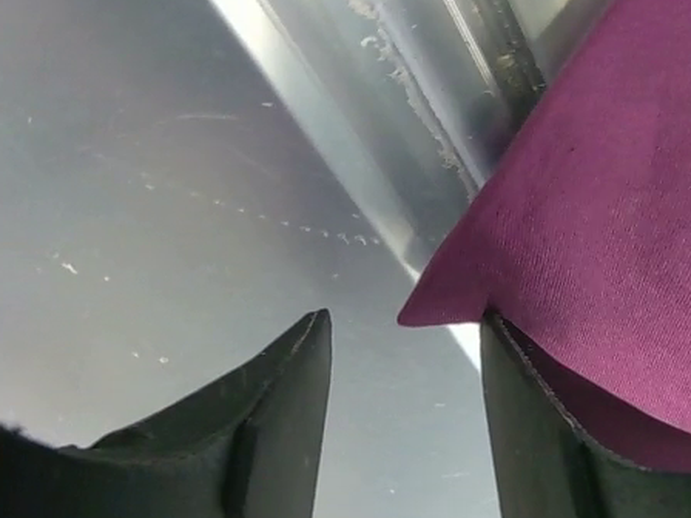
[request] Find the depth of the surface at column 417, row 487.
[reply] I'd say 219 mm.
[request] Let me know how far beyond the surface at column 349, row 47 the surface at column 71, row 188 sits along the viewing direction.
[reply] Something like 46 mm.
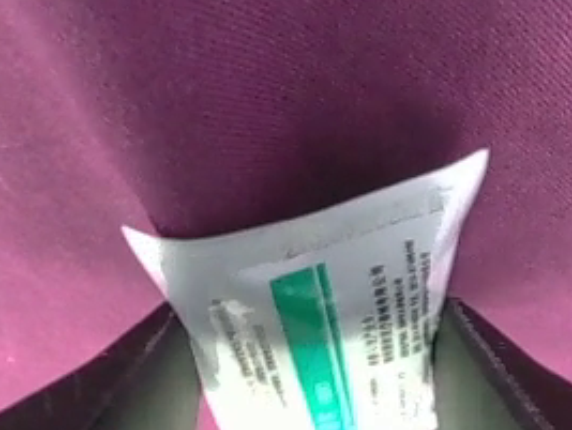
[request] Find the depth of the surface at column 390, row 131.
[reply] I'd say 111 mm.
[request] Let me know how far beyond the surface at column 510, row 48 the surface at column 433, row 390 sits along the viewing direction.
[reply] Something like 57 mm.
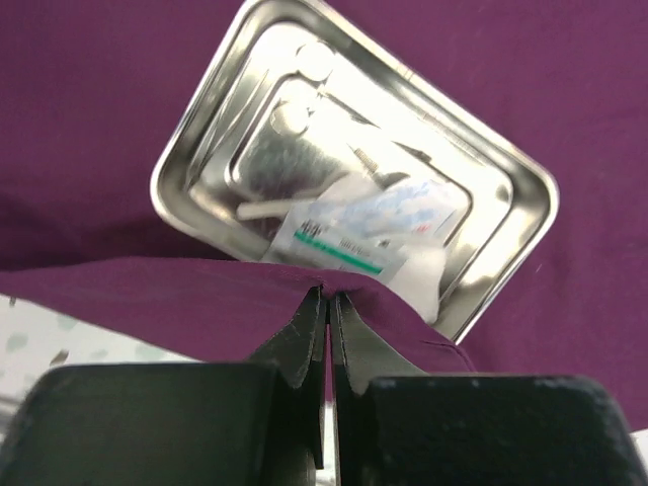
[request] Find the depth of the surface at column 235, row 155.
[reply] I'd say 284 mm.
